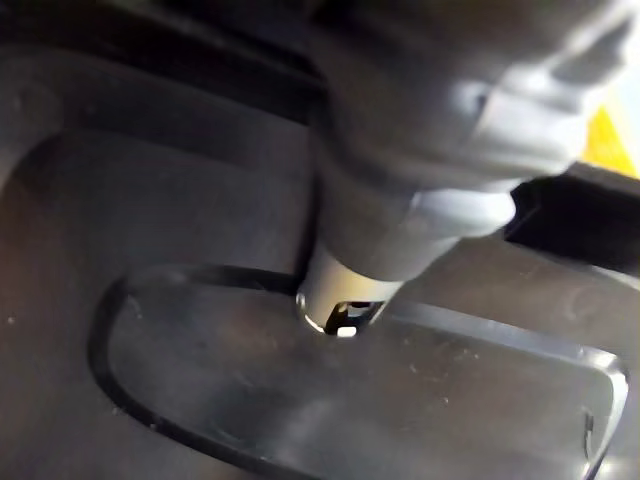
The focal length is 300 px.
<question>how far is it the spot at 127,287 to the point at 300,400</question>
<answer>81 mm</answer>
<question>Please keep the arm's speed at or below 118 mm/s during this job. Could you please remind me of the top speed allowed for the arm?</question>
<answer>The arm's top speed for this job is 118 mm/s.</answer>
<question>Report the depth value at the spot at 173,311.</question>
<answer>118 mm</answer>
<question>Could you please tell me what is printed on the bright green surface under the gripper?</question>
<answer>The surface is dark, not green.</answer>
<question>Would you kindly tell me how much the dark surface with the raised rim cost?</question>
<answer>I'm sorry, but the photo can't show what it cost.</answer>
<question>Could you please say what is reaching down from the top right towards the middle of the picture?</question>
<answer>It looks like a grey, tapering tool or arm with a metallic, hollow tip.</answer>
